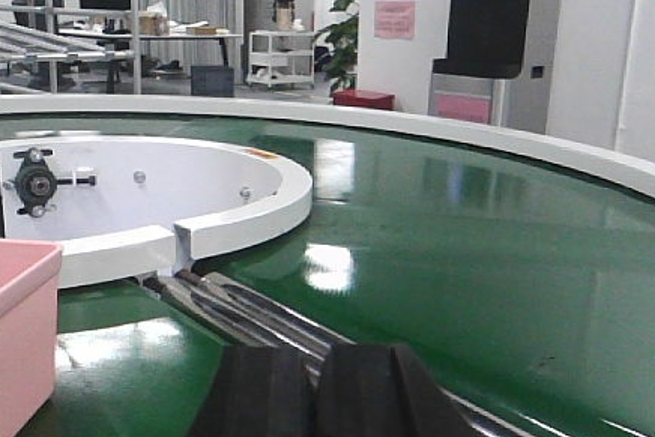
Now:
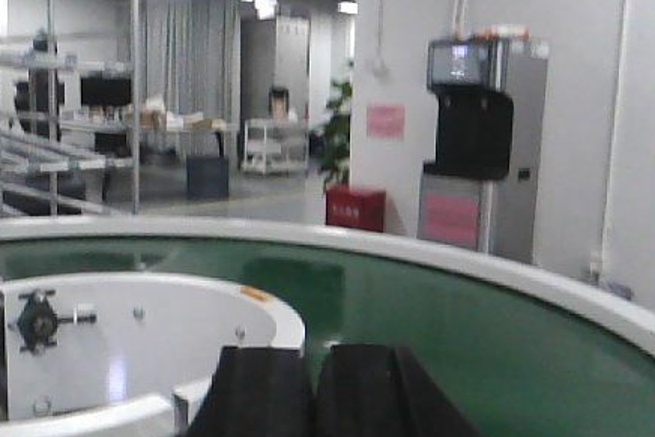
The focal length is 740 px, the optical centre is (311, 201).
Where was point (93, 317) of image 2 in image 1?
[93, 180]
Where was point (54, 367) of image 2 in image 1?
[55, 231]
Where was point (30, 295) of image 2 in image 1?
[26, 152]
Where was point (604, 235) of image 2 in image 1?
[617, 132]
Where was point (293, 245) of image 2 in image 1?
[299, 121]
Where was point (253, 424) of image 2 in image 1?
on the gripper
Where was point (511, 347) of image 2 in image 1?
[525, 202]
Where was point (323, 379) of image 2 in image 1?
on the gripper
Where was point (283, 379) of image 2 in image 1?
on the gripper
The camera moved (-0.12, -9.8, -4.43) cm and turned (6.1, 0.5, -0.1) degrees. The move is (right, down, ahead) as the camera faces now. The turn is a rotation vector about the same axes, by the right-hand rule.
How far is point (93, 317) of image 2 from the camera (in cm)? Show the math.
Match in image 1: (93, 180)
Lens distortion: small
With the camera's turn undone = (93, 180) rotated by (-6.1, -0.5, 0.1) degrees = (85, 259)
Parallax in y = 259 - 317 = -58 px
Pixels from centre = 259 - 201 = 58 px
Depth = (focal length * move down - pixels from centre * move ahead) / parallax = (740 * (-9.8) - 58 * (-4.43)) / (-58) = (-7252 - (-256.94)) / (-58) = -6995.06 / (-58) = 120.6 cm
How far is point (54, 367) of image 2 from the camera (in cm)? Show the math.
Match in image 1: (55, 231)
Lens distortion: small
With the camera's turn undone = (55, 231) rotated by (-6.1, -0.5, 0.1) degrees = (45, 310)
Parallax in y = 310 - 367 = -57 px
Pixels from centre = 310 - 201 = 109 px
Depth = (focal length * move down - pixels from centre * move ahead) / parallax = (740 * (-9.8) - 109 * (-4.43)) / (-57) = (-7252 - (-482.87)) / (-57) = -6769.13 / (-57) = 118.8 cm
